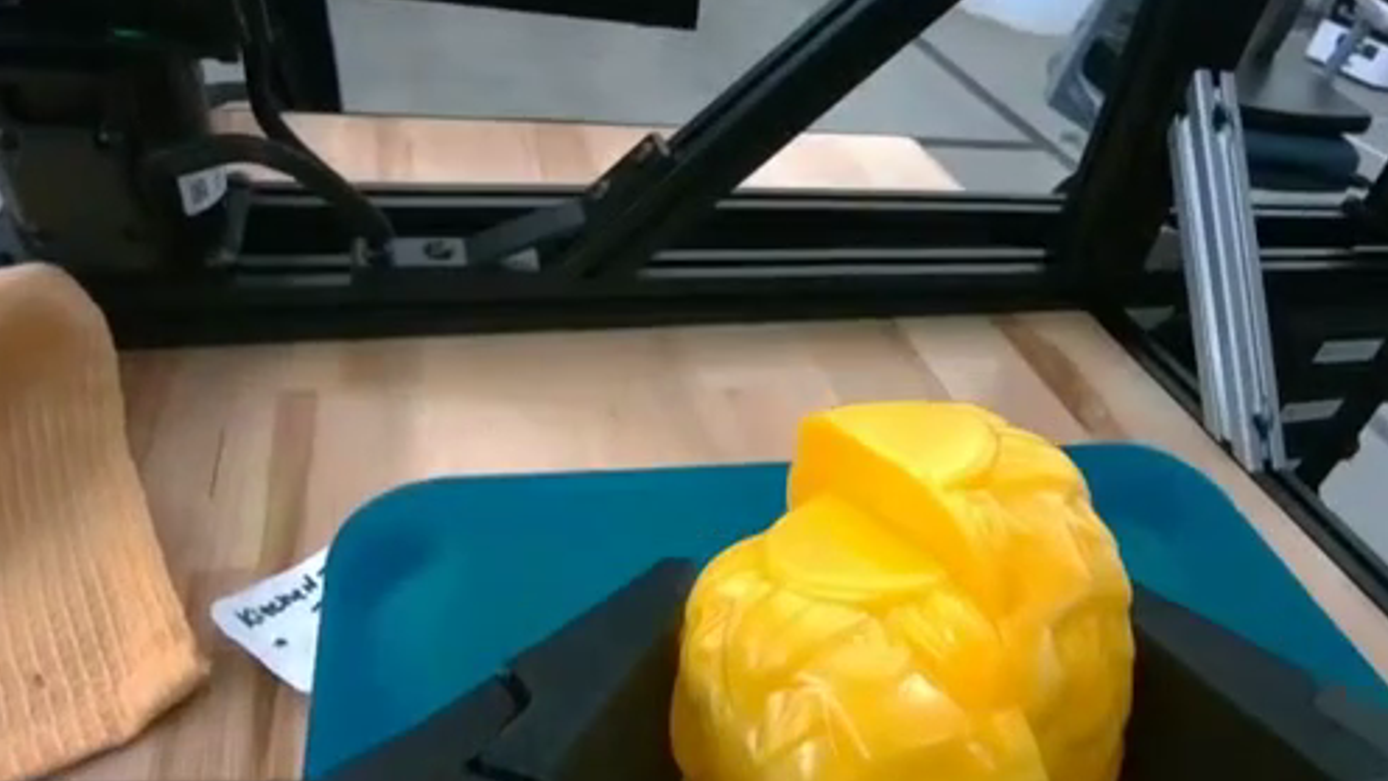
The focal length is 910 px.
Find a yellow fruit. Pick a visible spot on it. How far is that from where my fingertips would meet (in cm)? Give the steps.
Where the fingertips would meet: at (878, 601), depth: about 11.0 cm
Yellow fruit: at (908, 642), depth: about 7.6 cm
Forward = object depth - fingertip depth = 7.6 - 11.0 = -3.4 cm
Right of the fingertips: about -0.1 cm
Down from the fingertips: about -0.2 cm
Total distance = sqrt(forward^2 + right^2 + down^2) = sqrt((-3.4)^2 + (-0.1)^2 + (-0.2)^2) = 3.4 cm
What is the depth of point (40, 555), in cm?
21.4
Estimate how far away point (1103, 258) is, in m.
0.378
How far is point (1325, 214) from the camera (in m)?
0.466
